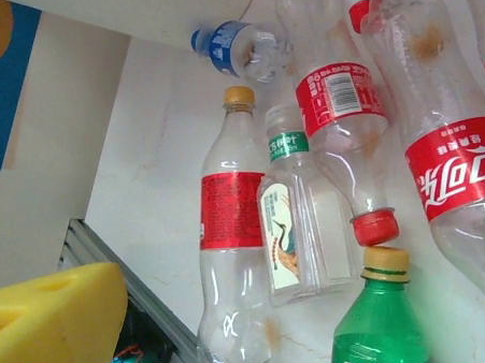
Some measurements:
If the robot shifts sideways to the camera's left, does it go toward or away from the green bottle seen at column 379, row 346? Away from.
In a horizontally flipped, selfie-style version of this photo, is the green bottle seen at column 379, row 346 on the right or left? Left.
